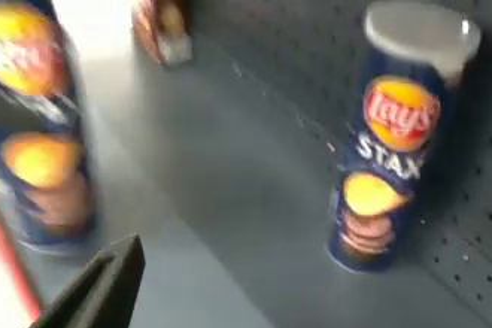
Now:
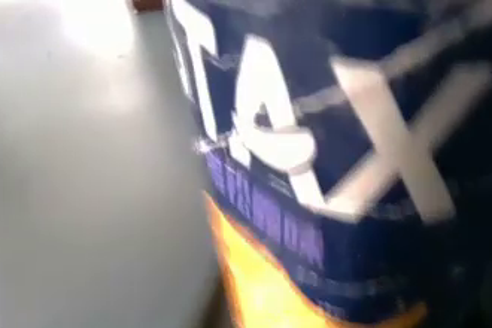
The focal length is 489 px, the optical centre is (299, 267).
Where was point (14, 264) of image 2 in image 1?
[185, 209]
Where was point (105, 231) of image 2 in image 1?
[221, 190]
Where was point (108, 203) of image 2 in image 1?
[214, 176]
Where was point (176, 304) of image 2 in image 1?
[271, 217]
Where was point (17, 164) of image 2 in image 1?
[150, 160]
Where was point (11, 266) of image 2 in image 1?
[184, 209]
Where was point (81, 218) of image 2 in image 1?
[205, 185]
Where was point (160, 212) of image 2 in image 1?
[243, 178]
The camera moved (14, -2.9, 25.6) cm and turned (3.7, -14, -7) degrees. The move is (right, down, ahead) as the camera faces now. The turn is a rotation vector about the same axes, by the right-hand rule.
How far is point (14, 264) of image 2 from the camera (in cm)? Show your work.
In image 1: (185, 209)
Lens distortion: small
Without the rotation = (185, 209) rotated by (-3.7, 14, 7) degrees = (312, 236)
Parallax in x = 312 - 14 = 298 px
Pixels from centre = 312 - 299 = 13 px
Depth = (focal length × move right - pixels from centre × move ahead) / parallax = (489 × 14 - 13 × 25.6) / 298 = (6846 - 332.8) / 298 = 6513.2 / 298 = 21.9 cm
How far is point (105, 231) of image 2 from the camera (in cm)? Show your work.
In image 1: (221, 190)
Lens distortion: small
Without the rotation = (221, 190) rotated by (-3.7, 14, 7) degrees = (349, 221)
Parallax in x = 349 - 105 = 244 px
Pixels from centre = 349 - 299 = 50 px
Depth = (focal length × move right - pixels from centre × move ahead) / parallax = (489 × 14 - 50 × 25.6) / 244 = (6846 - 1280) / 244 = 5566 / 244 = 22.8 cm
